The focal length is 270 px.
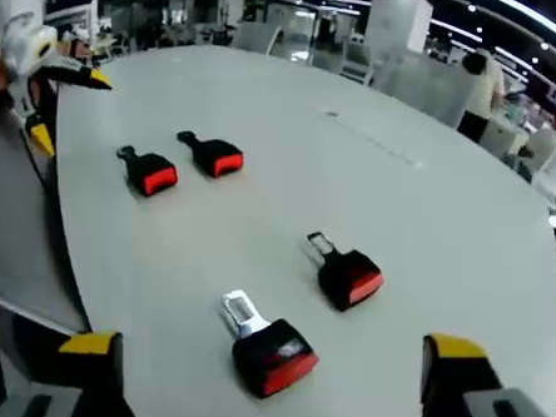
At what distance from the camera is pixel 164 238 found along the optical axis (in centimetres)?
24.8

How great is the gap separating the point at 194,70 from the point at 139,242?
723mm

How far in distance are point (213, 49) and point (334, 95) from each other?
79.8 cm

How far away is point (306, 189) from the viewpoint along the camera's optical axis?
1.129 ft

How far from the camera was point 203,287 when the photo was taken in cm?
21.6

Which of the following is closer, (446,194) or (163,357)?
(163,357)

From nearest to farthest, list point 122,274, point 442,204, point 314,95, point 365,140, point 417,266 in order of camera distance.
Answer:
point 122,274 → point 417,266 → point 442,204 → point 365,140 → point 314,95

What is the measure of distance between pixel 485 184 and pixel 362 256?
525 mm

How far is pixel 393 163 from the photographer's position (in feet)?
1.490

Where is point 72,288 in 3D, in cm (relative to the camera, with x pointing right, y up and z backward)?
(-20.0, -7.7, -19.3)

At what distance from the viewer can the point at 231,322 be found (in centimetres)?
19.7

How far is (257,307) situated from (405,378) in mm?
148

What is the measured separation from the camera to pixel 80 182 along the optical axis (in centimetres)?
28.9

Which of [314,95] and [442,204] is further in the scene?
[314,95]

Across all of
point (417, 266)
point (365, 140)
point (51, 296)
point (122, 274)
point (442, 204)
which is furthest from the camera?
point (365, 140)

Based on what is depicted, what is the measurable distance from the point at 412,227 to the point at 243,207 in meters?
0.224

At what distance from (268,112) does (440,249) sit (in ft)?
1.361

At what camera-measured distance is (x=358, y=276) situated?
0.217m

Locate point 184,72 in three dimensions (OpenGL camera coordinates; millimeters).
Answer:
(-293, 447, -740)

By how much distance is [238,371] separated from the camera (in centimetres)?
16.6

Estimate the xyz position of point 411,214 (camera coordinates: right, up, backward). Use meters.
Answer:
(0.191, -0.007, -0.345)

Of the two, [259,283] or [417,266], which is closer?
[259,283]

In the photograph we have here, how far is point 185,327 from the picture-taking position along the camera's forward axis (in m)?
0.185
